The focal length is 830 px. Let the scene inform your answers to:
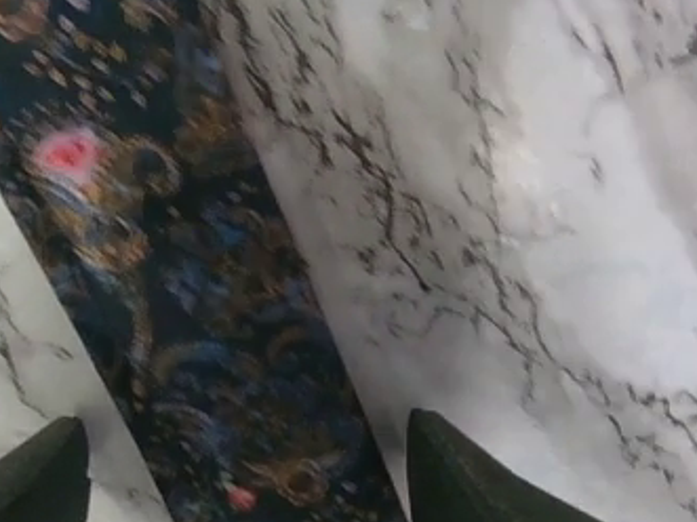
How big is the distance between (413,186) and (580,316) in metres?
0.04

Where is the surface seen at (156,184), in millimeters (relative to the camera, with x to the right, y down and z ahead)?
(-30, -12, 128)

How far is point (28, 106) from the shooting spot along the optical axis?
121mm

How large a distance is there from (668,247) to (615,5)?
0.132ft

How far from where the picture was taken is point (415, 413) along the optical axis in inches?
5.42

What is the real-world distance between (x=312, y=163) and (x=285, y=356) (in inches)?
1.37

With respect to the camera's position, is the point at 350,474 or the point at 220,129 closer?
the point at 220,129

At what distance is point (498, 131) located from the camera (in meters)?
0.13

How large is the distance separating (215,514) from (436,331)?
5.6 centimetres

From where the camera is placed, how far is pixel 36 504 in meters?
0.10

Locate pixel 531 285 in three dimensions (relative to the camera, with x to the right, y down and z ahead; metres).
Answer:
(0.030, 0.004, 0.140)

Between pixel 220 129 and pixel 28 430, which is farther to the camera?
pixel 28 430

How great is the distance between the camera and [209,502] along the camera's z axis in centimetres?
15.4

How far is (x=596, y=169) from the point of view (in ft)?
0.43

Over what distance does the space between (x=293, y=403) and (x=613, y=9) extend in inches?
3.17

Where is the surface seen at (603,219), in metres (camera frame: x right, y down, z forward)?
(0.040, -0.006, 0.136)

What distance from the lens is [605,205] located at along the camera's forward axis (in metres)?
0.14

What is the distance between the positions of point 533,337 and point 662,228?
0.03m

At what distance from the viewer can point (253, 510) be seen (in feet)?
0.51

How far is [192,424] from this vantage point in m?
0.15
